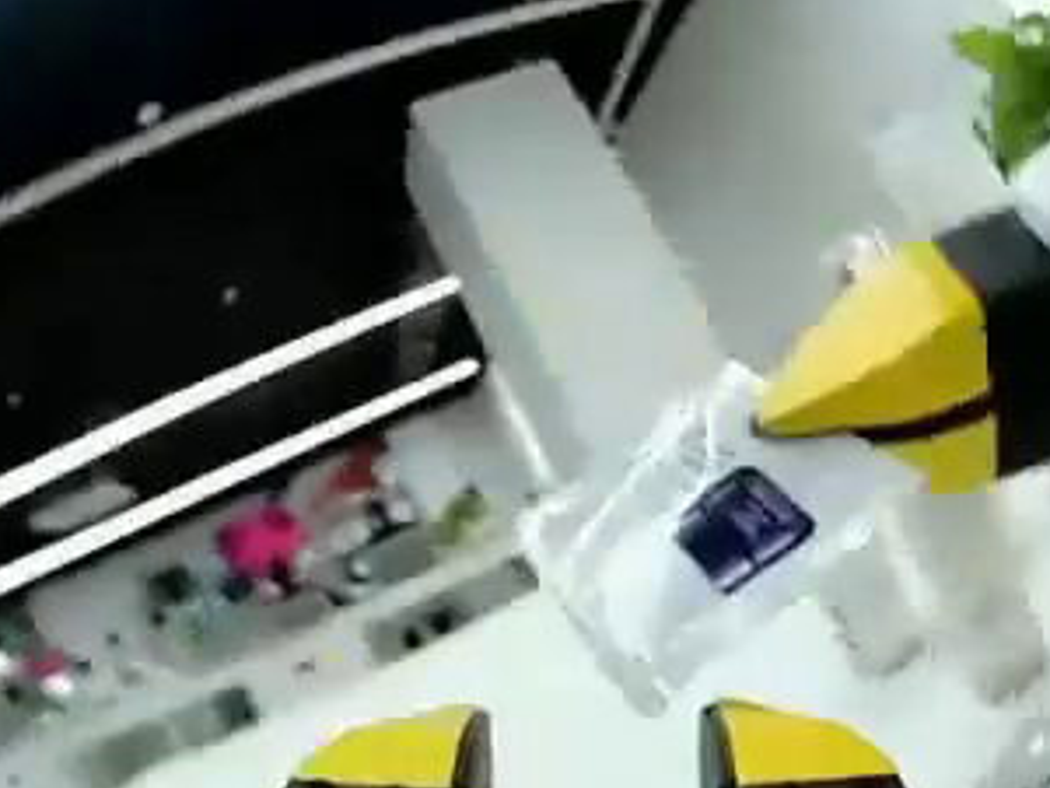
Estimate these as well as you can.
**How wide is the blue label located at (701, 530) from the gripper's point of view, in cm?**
2.1cm

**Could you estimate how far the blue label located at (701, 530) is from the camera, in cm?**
13.2cm

